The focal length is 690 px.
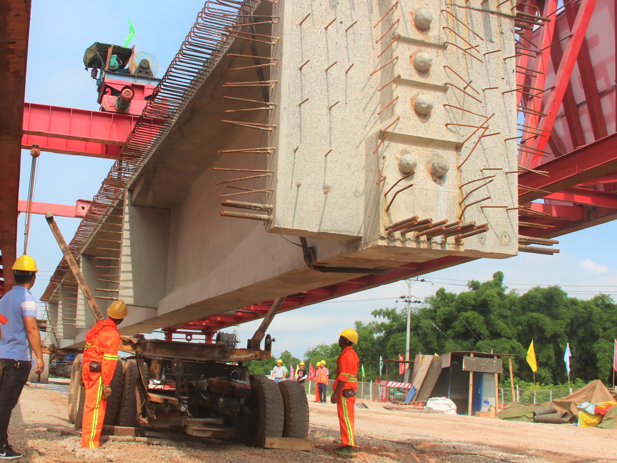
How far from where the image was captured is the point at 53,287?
20.8 metres

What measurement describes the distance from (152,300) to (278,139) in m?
6.53

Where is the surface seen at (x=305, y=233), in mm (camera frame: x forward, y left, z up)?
(5383, 27, -10)

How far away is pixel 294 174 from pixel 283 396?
499 centimetres

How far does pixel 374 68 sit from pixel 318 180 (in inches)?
44.0

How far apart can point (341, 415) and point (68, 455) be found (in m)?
3.43

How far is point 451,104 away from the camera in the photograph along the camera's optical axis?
572 centimetres

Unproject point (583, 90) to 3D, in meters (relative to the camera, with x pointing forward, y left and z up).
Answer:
(8.95, -3.52, 1.81)

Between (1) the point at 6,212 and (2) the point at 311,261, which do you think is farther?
(1) the point at 6,212

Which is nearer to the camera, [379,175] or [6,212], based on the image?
[379,175]

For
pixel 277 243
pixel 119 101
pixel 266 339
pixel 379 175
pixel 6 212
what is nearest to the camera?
pixel 379 175

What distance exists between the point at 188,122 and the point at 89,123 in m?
4.83

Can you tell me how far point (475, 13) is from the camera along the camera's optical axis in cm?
611

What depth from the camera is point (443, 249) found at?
17.9 ft

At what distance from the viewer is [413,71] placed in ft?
18.5

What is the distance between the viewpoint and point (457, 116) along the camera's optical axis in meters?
5.75

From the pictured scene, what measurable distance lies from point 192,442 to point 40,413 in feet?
14.7

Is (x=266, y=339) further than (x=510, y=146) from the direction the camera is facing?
Yes

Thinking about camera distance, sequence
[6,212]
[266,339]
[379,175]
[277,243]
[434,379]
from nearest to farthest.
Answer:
[379,175] → [277,243] → [6,212] → [266,339] → [434,379]

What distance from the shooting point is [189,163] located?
9685mm

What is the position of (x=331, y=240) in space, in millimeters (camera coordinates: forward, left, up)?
(5875, -192, -77)

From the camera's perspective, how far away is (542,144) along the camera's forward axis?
8213 mm

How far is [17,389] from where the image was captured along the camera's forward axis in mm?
6360
